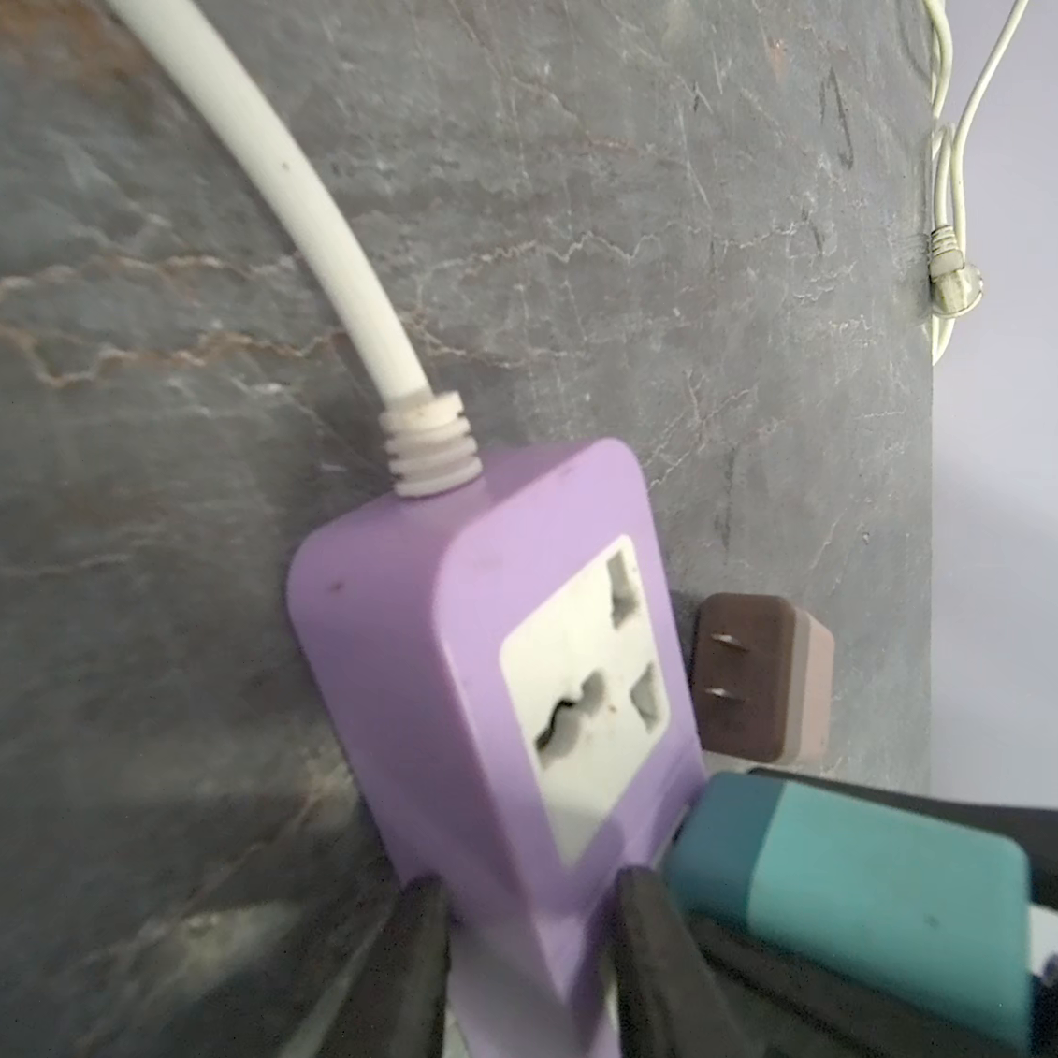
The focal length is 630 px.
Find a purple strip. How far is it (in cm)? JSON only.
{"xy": [479, 631], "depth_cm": 7.4}
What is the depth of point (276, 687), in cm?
8.9
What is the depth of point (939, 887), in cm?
8.7
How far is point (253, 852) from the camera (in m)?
0.086
